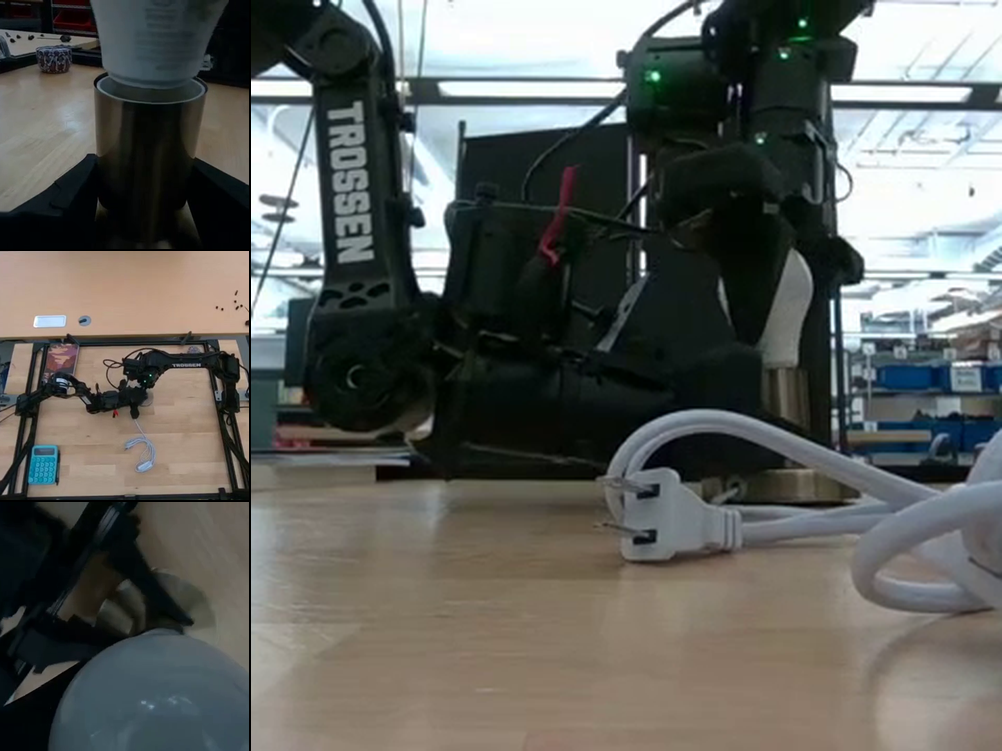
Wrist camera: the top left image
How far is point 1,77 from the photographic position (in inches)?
13.45

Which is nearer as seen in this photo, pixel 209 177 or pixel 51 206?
pixel 51 206

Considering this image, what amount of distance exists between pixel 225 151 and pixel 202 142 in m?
0.021

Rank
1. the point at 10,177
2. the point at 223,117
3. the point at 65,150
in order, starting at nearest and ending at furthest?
the point at 10,177 < the point at 65,150 < the point at 223,117

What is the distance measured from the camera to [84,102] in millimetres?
272

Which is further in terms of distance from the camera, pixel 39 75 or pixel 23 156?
pixel 39 75

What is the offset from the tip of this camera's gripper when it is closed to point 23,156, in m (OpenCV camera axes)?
(-0.084, 0.004, 0.057)

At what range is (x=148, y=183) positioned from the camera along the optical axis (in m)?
0.085

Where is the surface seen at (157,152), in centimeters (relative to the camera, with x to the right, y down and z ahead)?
(1.1, 1.0, 7.8)

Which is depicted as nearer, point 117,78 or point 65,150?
point 117,78

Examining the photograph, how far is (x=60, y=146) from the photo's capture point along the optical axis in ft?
0.600

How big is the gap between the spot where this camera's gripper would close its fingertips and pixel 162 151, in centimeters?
3.3

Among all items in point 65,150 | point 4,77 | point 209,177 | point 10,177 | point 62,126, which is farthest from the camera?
point 4,77

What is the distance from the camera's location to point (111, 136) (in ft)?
0.264

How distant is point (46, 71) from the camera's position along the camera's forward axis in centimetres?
37.8

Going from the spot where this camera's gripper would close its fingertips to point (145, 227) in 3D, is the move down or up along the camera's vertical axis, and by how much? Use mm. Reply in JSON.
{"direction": "down", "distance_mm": 24}

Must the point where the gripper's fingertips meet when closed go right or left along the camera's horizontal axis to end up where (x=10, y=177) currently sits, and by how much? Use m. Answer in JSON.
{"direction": "left", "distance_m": 0.083}

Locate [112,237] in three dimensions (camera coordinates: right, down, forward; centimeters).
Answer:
(-0.6, 5.3, 10.5)

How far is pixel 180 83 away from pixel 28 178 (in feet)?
0.392

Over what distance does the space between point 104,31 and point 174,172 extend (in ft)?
0.182

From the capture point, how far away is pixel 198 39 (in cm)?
6.5

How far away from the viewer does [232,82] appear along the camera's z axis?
1.255ft

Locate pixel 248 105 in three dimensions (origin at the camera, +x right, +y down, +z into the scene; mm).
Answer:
(167, -26, 303)

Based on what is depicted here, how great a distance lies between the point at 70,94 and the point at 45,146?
0.129m

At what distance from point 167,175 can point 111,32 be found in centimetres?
5.3

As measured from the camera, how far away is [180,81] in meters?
0.071

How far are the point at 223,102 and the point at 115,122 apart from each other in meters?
0.267
